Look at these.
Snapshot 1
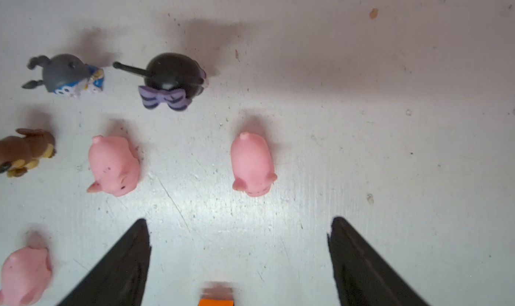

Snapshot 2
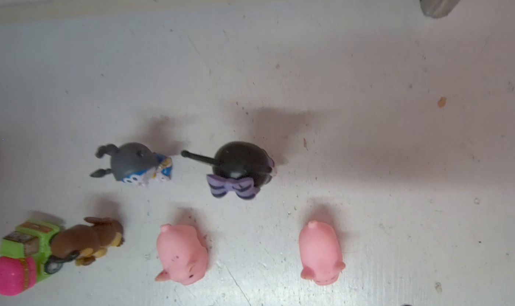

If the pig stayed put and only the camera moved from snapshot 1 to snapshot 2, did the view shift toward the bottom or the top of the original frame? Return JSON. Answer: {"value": "the top"}
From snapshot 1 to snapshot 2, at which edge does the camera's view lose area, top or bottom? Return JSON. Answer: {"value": "bottom"}
